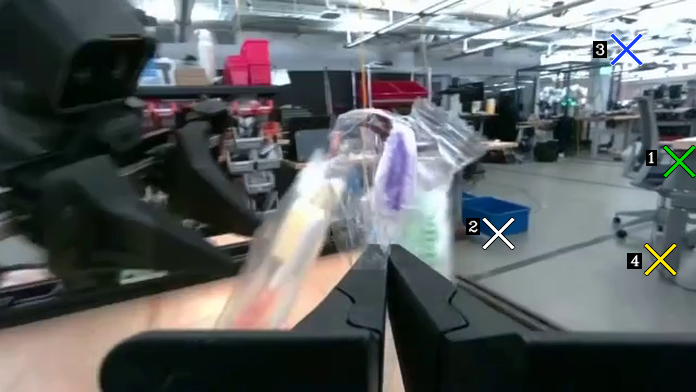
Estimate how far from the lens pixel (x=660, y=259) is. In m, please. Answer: Looks like 2.23 metres.
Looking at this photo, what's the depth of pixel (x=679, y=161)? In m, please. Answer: It's about 2.13 metres away.
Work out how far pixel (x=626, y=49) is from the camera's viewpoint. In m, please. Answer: I'd say 4.89 metres.
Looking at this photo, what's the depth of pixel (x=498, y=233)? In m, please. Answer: Pixel (x=498, y=233) sits about 2.87 metres away.
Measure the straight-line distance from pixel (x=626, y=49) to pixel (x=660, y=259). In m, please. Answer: Estimated: 4.10 metres.
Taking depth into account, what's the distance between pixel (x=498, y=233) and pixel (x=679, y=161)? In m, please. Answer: About 1.20 metres, straight-line.
